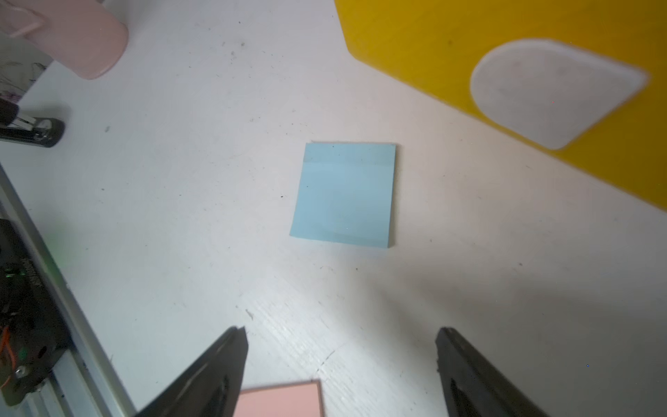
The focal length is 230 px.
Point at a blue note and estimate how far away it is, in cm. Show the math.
Position in the image: (346, 187)
Edge pixels: (339, 241), (346, 143)
Span in pixels = √((346 − 339)² + (241 − 143)²) = 98 px
Physical span ≈ 7.7 cm
Depth = focal length × physical span ÷ span in pixels = 230 × 7.7 ÷ 98 = 18.1 cm
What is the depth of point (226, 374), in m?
0.082
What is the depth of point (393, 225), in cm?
17.7
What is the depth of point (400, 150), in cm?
18.8
